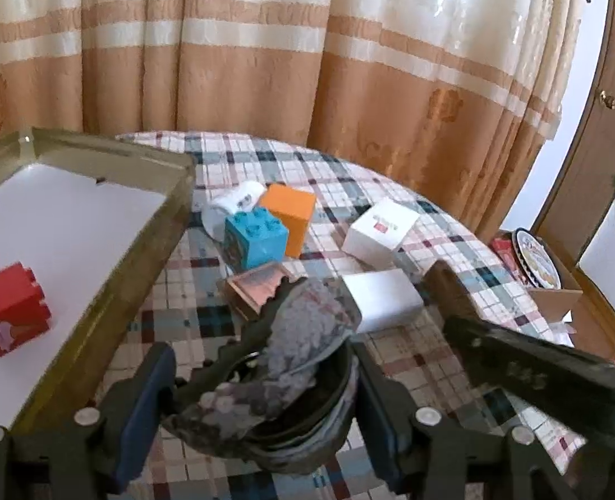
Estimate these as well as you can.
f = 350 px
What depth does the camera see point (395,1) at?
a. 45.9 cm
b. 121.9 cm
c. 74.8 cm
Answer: a. 45.9 cm
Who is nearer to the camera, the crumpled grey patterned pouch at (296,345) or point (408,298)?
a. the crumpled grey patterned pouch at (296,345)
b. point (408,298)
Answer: a. the crumpled grey patterned pouch at (296,345)
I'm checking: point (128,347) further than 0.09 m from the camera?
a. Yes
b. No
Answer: a. Yes
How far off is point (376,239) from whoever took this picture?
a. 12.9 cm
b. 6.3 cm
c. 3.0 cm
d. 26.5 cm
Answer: d. 26.5 cm
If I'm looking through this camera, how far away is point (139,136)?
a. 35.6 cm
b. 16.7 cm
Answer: a. 35.6 cm
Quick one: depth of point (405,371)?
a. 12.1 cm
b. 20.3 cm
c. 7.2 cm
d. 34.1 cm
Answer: b. 20.3 cm
